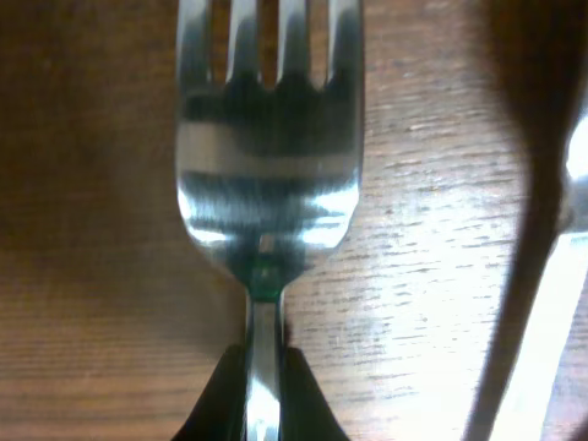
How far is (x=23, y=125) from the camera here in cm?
6.7

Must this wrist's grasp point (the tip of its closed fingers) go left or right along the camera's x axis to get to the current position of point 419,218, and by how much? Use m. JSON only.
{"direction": "right", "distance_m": 0.033}

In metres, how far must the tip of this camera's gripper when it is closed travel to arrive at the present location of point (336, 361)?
0.02

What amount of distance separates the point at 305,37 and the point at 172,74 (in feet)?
0.08

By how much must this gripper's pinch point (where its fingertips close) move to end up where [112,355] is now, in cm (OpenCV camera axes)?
(-3.7, -0.1, 0.1)

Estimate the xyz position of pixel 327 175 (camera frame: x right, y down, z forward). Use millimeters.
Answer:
(5, -7, 66)

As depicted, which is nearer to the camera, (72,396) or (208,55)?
(208,55)

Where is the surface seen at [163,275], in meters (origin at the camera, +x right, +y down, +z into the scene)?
(-0.029, 0.012, 0.085)

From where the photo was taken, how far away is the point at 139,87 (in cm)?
6.6

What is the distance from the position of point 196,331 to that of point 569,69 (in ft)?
0.29

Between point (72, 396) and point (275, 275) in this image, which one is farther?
point (72, 396)

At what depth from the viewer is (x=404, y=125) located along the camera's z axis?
0.240ft

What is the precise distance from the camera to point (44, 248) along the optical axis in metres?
0.08

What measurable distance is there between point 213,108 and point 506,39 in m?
0.05

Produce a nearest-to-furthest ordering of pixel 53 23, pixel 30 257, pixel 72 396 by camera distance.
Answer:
pixel 53 23, pixel 30 257, pixel 72 396

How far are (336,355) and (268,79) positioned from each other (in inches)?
2.69

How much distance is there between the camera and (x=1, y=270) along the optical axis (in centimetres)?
8.2

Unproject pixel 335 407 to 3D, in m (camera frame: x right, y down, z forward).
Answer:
(0.011, 0.051, 0.109)

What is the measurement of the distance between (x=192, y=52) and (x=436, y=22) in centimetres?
3.9

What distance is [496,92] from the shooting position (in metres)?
0.07

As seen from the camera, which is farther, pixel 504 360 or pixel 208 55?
pixel 504 360

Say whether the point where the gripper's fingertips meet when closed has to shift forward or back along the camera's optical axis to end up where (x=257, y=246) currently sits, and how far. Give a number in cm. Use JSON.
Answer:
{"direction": "back", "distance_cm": 2.5}

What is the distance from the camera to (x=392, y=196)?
0.08 m

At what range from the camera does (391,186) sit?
7.8 centimetres

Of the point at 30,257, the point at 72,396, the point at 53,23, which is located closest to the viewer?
the point at 53,23

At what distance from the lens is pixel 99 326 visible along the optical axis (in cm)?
9.1
